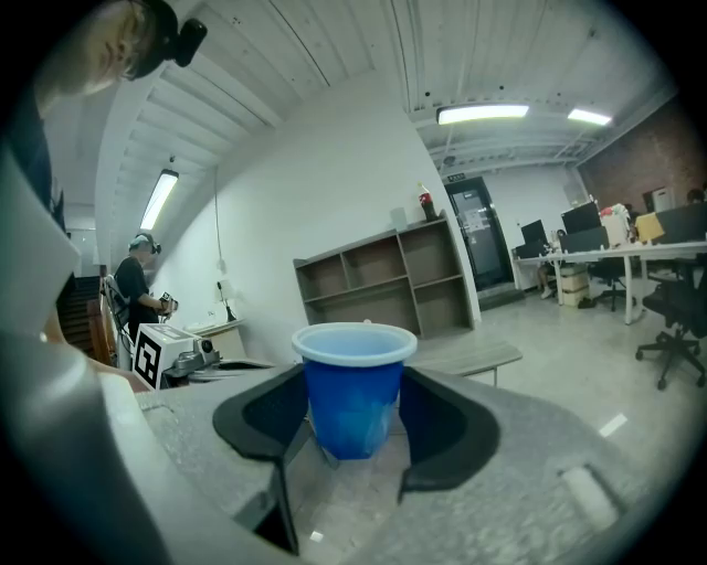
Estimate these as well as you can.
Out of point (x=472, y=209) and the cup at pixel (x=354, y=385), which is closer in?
The cup at pixel (x=354, y=385)
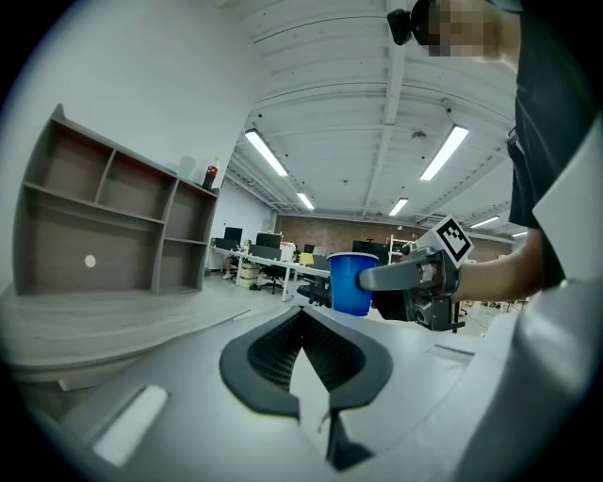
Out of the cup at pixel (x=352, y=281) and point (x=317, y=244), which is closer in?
The cup at pixel (x=352, y=281)
